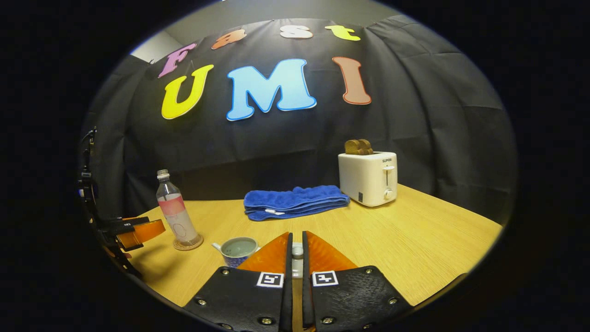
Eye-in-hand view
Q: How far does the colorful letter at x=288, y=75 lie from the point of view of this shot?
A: ~0.557m.
